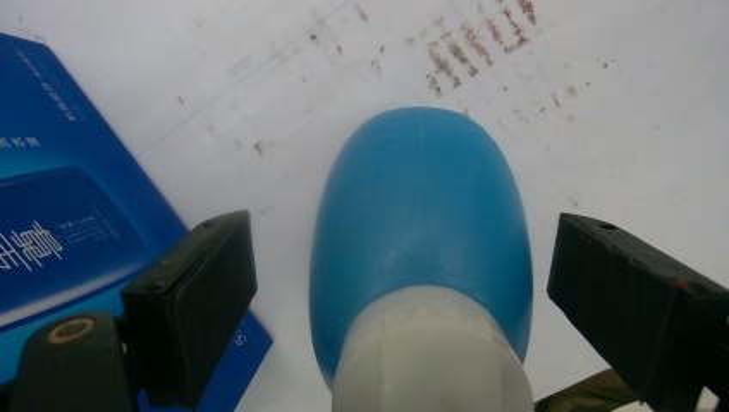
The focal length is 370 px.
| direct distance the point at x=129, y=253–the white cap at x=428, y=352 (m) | 0.196 |
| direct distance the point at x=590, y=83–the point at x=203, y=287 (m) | 0.238 |
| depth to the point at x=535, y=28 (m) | 0.215 |
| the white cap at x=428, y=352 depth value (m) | 0.055 |
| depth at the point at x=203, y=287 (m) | 0.075 |
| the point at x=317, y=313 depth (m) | 0.068 |
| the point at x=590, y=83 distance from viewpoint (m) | 0.219 |
